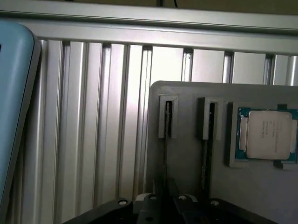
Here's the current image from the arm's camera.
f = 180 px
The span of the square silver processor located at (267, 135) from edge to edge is 0.04m.
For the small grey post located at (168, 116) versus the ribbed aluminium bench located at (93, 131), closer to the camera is the small grey post.
